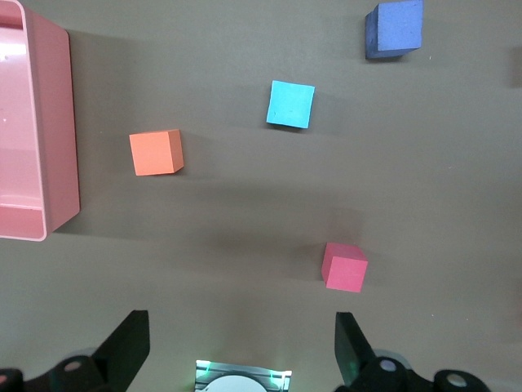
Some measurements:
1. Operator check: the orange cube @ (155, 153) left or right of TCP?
left
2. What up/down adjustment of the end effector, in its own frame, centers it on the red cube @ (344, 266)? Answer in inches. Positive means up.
-3.1
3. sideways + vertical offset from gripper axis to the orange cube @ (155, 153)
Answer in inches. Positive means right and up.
[-6.0, 4.0]
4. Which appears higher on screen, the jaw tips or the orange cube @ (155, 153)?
the orange cube @ (155, 153)
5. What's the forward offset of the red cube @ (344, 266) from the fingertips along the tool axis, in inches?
13.6
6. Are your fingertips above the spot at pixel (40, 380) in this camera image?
yes
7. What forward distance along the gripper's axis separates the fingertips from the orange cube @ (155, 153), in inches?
12.5
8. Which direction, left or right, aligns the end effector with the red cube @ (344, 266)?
right
